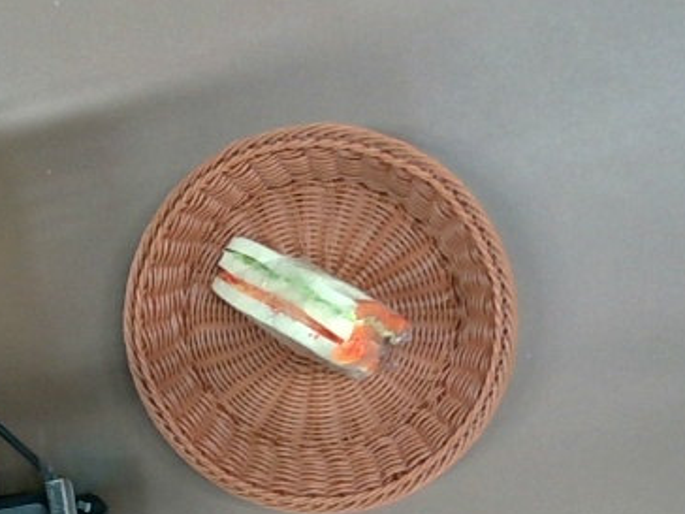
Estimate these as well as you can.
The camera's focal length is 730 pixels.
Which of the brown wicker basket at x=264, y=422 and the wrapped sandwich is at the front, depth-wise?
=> Should be the wrapped sandwich.
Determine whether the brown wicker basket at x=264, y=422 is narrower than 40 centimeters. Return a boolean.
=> True
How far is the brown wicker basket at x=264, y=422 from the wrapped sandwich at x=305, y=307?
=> roughly 15.0 centimeters
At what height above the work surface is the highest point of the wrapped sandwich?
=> It reaches 13.3 centimeters.
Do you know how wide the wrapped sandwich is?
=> Close to 5.2 centimeters.
